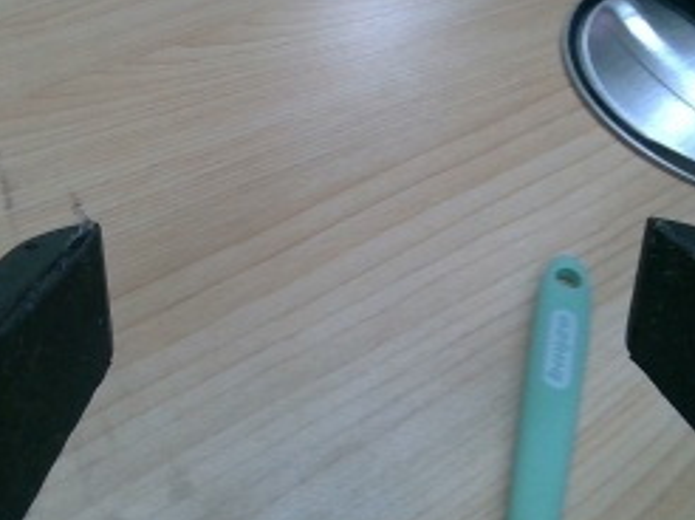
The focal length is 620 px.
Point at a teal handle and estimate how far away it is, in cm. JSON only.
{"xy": [557, 360], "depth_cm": 16.3}
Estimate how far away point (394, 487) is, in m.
0.152
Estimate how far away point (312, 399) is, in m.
0.166
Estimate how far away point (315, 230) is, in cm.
20.0
